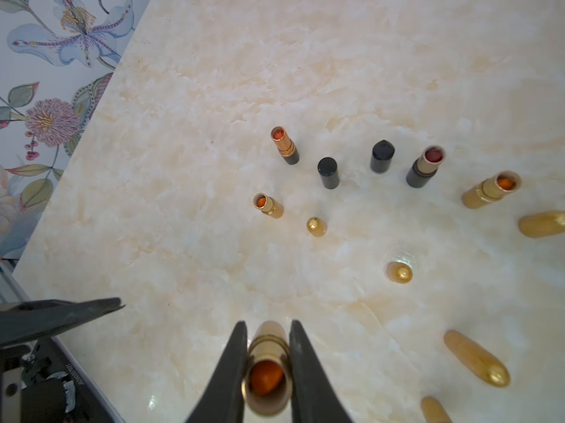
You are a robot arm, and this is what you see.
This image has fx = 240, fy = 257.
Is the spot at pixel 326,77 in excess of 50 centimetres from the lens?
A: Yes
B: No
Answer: B
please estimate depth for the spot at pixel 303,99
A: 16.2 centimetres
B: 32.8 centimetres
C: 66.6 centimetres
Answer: B
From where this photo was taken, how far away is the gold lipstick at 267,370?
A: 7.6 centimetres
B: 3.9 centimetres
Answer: A
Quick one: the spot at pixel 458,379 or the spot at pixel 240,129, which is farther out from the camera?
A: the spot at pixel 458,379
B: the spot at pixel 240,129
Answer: B
